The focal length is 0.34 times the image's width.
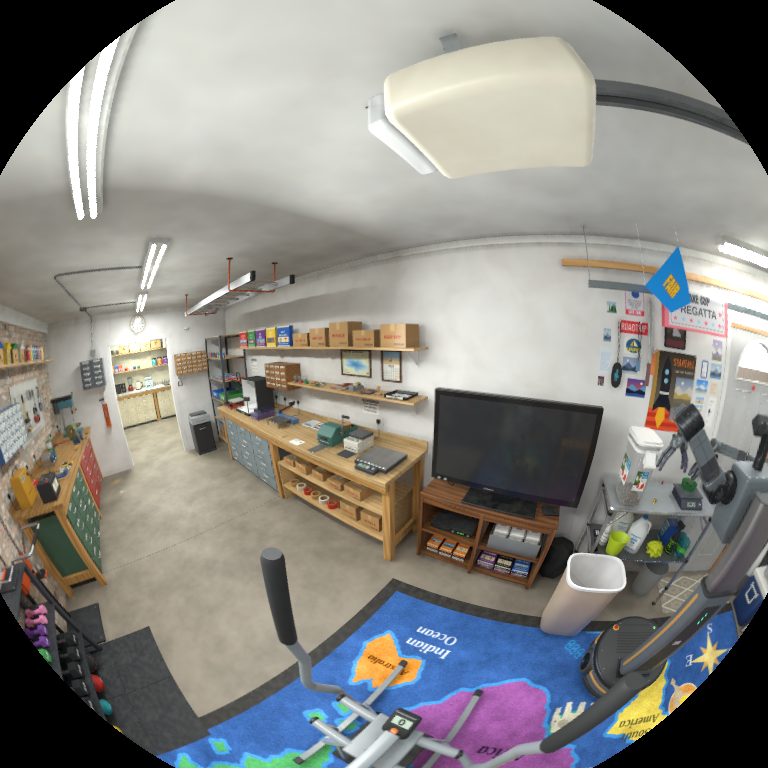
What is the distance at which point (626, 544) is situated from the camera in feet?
3.294

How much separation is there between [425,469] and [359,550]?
97.4cm

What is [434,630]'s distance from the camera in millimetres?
1204

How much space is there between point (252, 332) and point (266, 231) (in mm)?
2273

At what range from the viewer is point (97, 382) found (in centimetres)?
223.7

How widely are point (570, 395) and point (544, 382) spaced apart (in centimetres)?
21.0

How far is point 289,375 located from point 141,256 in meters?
2.038

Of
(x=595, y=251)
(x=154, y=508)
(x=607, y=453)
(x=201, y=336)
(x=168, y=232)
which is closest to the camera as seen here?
(x=168, y=232)

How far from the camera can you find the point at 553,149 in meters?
0.312

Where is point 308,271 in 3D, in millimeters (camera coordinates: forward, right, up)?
(2596, -817, 1218)

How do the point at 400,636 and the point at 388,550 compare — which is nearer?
the point at 400,636

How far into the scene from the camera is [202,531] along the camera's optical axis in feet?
6.592

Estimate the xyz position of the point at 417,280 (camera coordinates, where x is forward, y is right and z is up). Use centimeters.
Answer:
(197.9, 26.7, 82.5)

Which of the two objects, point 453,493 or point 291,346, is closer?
point 453,493

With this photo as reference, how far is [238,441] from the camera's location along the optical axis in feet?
10.788

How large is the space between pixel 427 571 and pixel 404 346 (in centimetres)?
184.5

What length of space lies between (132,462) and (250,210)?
457.5 centimetres

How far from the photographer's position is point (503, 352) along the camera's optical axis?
5.579 ft

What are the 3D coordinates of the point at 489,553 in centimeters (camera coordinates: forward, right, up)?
(176.2, 88.1, -141.6)

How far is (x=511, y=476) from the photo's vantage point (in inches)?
59.25

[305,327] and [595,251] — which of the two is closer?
[595,251]

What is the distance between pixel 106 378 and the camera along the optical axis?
8.143ft

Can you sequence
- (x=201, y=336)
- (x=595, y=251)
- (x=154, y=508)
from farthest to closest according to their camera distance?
(x=201, y=336)
(x=154, y=508)
(x=595, y=251)
